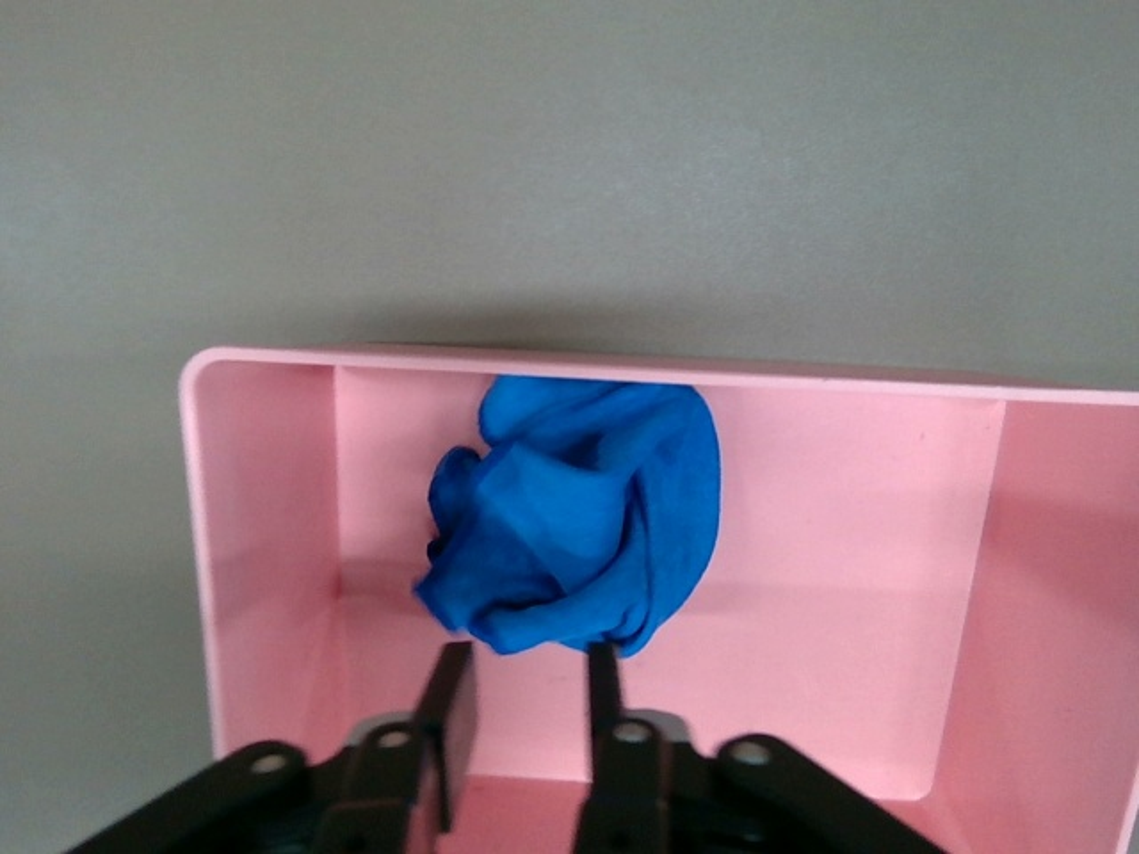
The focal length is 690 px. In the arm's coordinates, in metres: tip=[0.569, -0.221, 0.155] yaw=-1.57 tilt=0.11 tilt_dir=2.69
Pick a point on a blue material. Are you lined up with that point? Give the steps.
Blue material: at (575, 541)
Going straight down, the gripper lands at: (558, 511)
Gap right in the picture ≈ 0.007 m
Gap up in the picture ≈ -0.013 m
Picture right, in the arm's axes = (cos(yaw), sin(yaw)) = (cos(-1.57), sin(-1.57)) = (0.001, -1.000)
Picture up, in the arm's axes = (-sin(yaw), cos(yaw)) = (1.000, 0.001)
Move = gap right · picture right + gap up · picture up = 0.007 · (0.001, -1.000) + (-0.013) · (1.000, 0.001) = (-0.013, -0.007) m
New position = tip + move = (0.569, -0.221) + (-0.013, -0.007) = (0.556, -0.228) m
Length of the move = √((-0.013)² + (-0.007)²) = 0.015 m
Lined up (within 0.02 m)? 0.015 < 0.02, so yes
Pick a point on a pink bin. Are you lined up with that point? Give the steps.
Pink bin: at (912, 609)
Going straight down, the gripper lands at: (558, 511)
Gap right in the picture ≈ 0.167 m
Gap up in the picture ≈ -0.064 m
Picture right, in the arm's axes = (cos(yaw), sin(yaw)) = (cos(-1.57), sin(-1.57)) = (0.001, -1.000)
Picture up, in the arm's axes = (-sin(yaw), cos(yaw)) = (1.000, 0.001)
Move = gap right · picture right + gap up · picture up = 0.167 · (0.001, -1.000) + (-0.064) · (1.000, 0.001) = (-0.064, -0.167) m
New position = tip + move = (0.569, -0.221) + (-0.064, -0.167) = (0.505, -0.388) m
Length of the move = √((-0.064)² + (-0.167)²) = 0.179 m
Lined up (within 0.02 m)? 0.179 ≥ 0.02, so no
